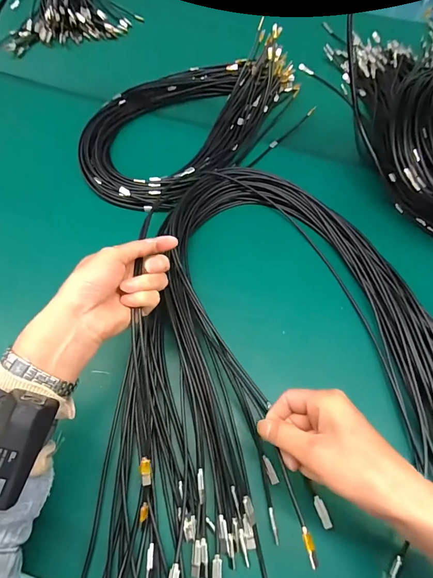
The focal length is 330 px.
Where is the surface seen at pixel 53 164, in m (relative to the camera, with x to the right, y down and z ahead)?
(-0.374, -0.287, 0.757)

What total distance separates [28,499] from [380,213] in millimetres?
596

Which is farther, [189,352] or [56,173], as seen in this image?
[56,173]

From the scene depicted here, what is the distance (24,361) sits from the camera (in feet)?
0.795

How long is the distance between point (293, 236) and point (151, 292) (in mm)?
253

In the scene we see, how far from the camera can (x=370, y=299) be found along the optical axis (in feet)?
1.352

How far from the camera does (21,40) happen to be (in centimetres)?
68.6

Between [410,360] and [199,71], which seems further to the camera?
[199,71]

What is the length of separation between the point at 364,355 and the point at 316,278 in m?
0.115

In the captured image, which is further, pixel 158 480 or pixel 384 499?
pixel 158 480

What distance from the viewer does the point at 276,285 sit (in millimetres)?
452

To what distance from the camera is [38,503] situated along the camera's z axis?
0.250 meters

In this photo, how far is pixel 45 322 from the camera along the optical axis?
254 mm

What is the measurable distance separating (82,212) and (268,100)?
507mm

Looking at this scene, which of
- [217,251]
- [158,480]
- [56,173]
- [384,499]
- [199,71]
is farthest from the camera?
[56,173]

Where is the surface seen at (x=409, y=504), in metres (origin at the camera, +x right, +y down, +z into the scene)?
(0.123, 0.138, 0.210)

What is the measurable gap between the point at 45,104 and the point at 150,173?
13.94 inches

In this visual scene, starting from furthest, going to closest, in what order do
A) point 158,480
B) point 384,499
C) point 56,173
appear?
point 56,173 → point 158,480 → point 384,499

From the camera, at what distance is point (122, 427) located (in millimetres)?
327

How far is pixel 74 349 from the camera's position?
257 mm

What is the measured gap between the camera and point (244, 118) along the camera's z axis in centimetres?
58.9

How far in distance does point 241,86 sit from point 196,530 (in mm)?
686

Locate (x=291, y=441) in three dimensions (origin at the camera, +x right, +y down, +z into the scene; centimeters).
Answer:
(5.7, 11.5, 24.8)
